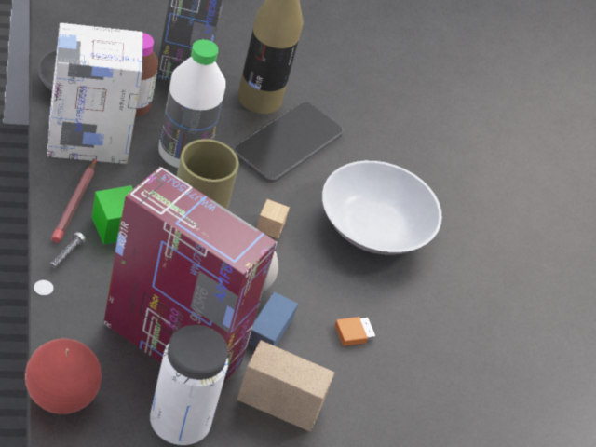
camera to the bottle at (192, 101) distance pls
=> 171 cm.
Please tell me the depth of the pencil at (74, 203) as seen from the camera.
=> 171 cm.
What's the camera depth reading for the coin at (43, 288)?
=> 163 cm.
Could you estimate how far the block at (273, 320) is from the camera?
=> 163 cm.
Looking at this photo, what's the depth of the spot at pixel (140, 407)?
=> 155 cm.
